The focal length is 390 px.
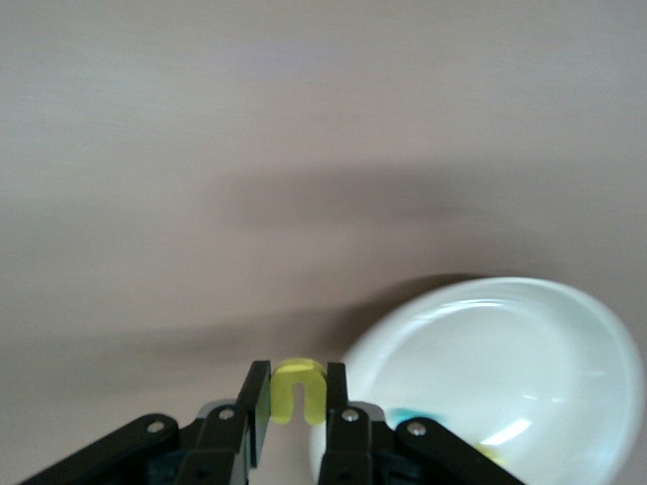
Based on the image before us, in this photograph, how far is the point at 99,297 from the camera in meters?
0.214

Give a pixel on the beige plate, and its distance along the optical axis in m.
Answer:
(527, 354), 0.245 m

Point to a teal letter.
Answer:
[409,415]

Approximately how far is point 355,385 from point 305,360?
0.278 ft

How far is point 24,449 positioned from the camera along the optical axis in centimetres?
23.2

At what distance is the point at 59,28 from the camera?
0.182 meters

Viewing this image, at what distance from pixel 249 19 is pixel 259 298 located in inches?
5.71

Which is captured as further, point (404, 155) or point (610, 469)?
point (610, 469)

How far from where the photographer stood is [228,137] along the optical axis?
0.202 metres

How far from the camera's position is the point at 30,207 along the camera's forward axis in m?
0.199

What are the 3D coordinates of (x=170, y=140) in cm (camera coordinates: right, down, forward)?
(-7.9, -5.3, 19.9)

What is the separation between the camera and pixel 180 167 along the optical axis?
0.202 meters

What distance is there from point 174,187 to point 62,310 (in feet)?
0.309

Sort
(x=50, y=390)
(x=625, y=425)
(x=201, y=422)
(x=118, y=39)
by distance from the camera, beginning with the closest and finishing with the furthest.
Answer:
(x=201, y=422)
(x=118, y=39)
(x=50, y=390)
(x=625, y=425)

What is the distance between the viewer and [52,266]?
207 mm

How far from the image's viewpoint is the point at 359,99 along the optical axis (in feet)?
0.669

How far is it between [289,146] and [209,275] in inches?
3.29

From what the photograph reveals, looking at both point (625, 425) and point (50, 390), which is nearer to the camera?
point (50, 390)

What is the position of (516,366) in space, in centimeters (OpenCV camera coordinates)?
(12.1, 7.8, 24.7)
